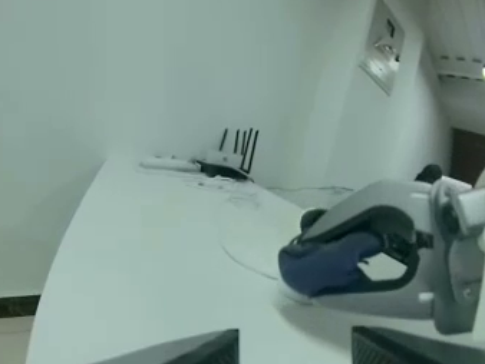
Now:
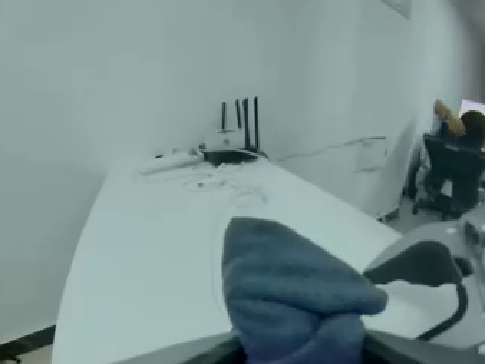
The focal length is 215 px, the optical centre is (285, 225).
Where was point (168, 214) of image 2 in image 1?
[173, 195]
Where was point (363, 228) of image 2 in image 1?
hidden
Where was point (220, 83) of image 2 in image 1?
[228, 112]
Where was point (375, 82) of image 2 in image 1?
[353, 142]
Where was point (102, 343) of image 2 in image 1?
[113, 258]
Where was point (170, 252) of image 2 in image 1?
[178, 217]
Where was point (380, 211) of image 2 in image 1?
hidden
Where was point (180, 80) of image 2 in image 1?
[196, 99]
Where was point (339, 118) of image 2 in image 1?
[319, 165]
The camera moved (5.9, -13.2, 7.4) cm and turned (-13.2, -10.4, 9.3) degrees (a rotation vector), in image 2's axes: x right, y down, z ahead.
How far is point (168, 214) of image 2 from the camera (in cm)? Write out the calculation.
Same point in image 1: (173, 195)
Lens distortion: too large to triangulate
Depth ≈ 46.1 cm
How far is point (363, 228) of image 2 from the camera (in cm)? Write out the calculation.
Same point in image 1: hidden, so can't triangulate
Depth ≈ 42.6 cm
